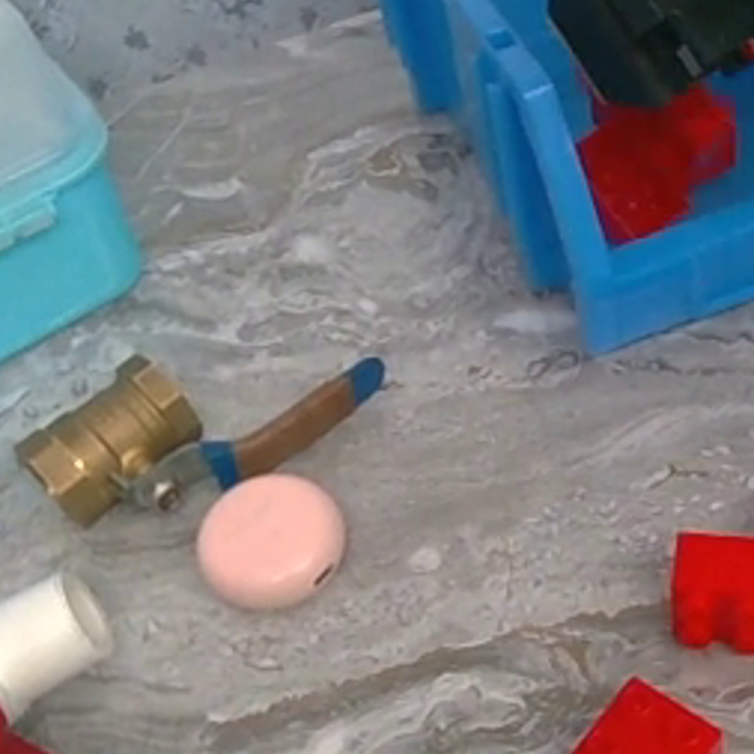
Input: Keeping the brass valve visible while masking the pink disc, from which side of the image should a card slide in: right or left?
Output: right
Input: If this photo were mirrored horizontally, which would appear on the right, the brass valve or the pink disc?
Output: the brass valve
